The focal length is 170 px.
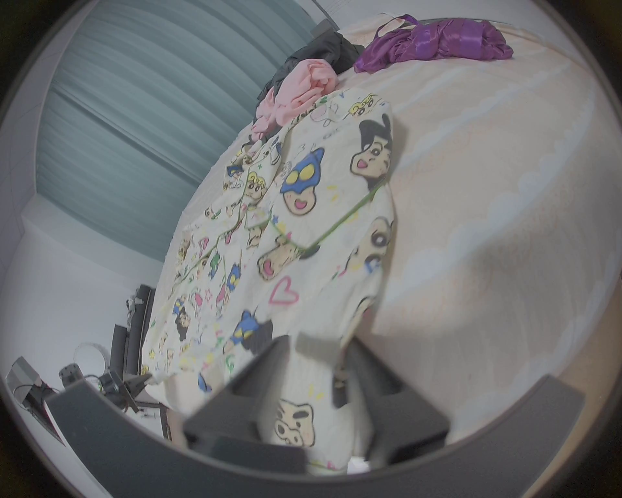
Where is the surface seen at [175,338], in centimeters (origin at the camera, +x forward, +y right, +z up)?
(25.1, -26.5, -17.7)

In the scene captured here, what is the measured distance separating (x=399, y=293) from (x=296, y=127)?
0.749 feet

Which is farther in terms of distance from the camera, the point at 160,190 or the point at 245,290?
the point at 160,190

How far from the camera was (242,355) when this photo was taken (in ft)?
0.404

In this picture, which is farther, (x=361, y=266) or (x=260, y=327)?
(x=260, y=327)

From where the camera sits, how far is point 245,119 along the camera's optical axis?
3.798 ft

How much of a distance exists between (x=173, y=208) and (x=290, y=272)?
2.146 metres

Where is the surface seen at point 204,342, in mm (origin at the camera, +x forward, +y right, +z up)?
(177, -136, -120)

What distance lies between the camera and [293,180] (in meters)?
0.131

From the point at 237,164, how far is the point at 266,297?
32.6 centimetres

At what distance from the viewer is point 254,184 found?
0.784 ft

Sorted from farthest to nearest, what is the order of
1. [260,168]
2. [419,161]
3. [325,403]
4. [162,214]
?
1. [162,214]
2. [260,168]
3. [419,161]
4. [325,403]

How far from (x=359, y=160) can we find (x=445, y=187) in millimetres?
60

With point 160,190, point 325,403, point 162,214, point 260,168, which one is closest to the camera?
point 325,403

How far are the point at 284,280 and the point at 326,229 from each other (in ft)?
0.160

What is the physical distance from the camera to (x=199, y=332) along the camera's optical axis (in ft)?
0.647

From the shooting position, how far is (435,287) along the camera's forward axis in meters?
0.071

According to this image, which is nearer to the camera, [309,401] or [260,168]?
[309,401]

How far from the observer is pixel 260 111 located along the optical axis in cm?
36.0

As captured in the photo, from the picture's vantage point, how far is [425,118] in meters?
0.110

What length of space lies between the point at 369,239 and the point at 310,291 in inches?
1.99

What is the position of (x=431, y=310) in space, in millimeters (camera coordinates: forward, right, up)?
(68, 60, -30)

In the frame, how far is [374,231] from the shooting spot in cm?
9.7
